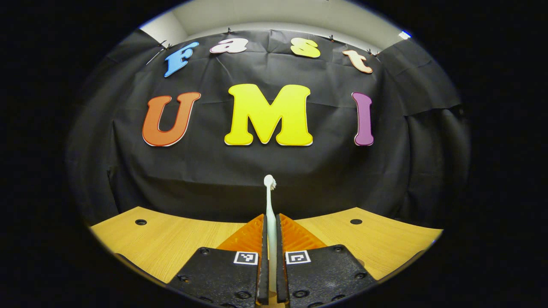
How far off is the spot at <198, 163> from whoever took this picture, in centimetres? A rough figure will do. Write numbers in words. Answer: forty-six centimetres
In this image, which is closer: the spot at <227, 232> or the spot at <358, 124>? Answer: the spot at <227, 232>
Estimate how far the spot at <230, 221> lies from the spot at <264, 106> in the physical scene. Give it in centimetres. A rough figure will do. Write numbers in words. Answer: fifty-four centimetres
